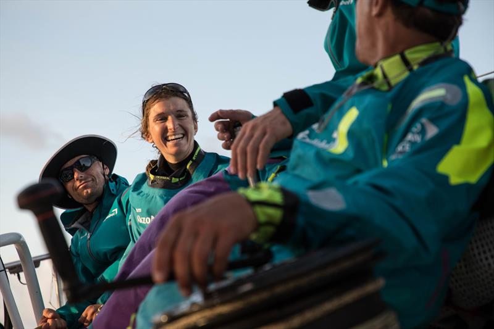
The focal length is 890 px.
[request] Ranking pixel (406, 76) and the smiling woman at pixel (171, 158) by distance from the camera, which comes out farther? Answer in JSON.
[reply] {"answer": "smiling woman at pixel (171, 158)"}
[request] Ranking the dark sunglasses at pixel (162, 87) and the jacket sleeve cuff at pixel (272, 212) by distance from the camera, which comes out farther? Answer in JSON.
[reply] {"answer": "dark sunglasses"}
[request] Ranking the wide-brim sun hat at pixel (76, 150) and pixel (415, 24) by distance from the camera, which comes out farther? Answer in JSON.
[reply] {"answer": "wide-brim sun hat at pixel (76, 150)"}
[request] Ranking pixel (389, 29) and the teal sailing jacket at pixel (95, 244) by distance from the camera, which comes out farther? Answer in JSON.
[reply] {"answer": "teal sailing jacket at pixel (95, 244)"}
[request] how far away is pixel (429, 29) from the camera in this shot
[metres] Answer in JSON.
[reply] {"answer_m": 1.82}
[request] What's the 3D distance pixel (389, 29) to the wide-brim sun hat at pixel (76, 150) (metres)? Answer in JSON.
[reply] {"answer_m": 1.77}
